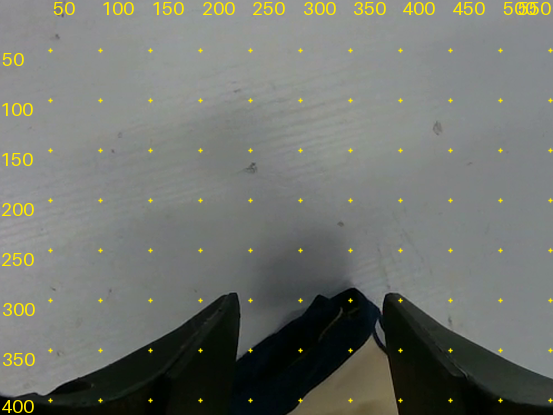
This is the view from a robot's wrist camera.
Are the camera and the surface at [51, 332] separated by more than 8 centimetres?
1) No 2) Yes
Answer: 2) Yes
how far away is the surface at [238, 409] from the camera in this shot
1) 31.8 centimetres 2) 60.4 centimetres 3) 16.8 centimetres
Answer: 3) 16.8 centimetres
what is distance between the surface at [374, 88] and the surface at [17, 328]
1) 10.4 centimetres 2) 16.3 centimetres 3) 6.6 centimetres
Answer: 2) 16.3 centimetres
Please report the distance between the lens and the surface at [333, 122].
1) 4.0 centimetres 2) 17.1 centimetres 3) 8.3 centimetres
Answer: 2) 17.1 centimetres
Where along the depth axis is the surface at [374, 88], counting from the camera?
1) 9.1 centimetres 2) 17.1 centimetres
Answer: 2) 17.1 centimetres
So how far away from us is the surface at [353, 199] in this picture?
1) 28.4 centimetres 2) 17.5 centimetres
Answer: 2) 17.5 centimetres
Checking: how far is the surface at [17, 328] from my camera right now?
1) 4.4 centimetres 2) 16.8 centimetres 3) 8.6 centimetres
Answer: 2) 16.8 centimetres
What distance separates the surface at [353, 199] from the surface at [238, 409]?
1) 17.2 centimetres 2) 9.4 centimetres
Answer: 2) 9.4 centimetres
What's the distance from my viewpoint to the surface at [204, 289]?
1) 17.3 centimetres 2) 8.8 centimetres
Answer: 1) 17.3 centimetres
